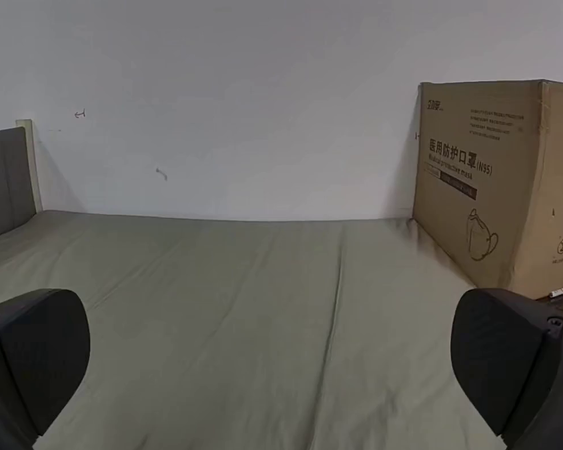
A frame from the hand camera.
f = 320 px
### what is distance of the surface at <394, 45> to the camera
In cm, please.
The camera is 93.8 cm from the surface at <394, 45>.

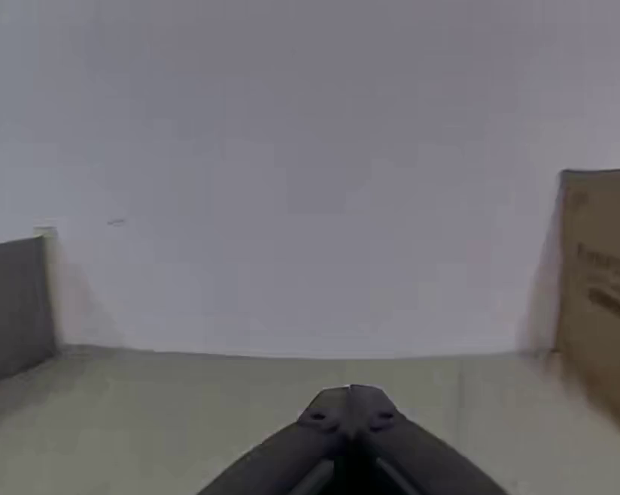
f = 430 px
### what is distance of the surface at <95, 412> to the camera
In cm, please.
The camera is 87.8 cm from the surface at <95, 412>.

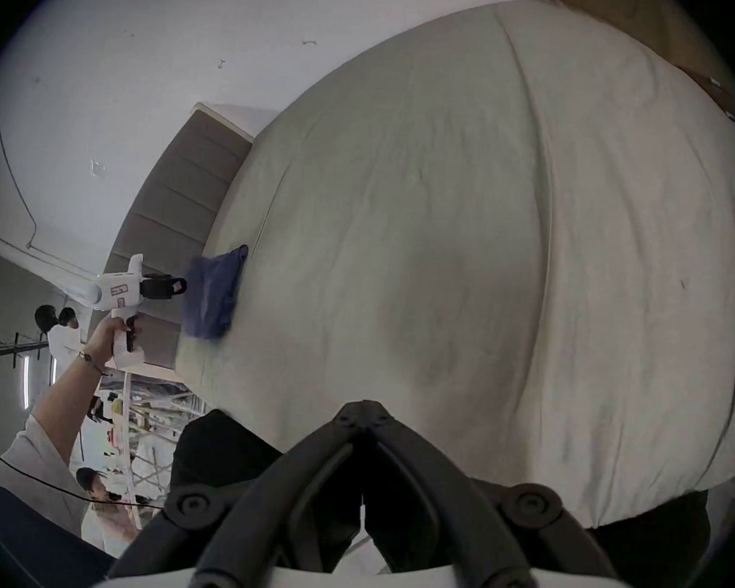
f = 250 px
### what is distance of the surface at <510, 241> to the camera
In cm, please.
The camera is 17.6 cm from the surface at <510, 241>.

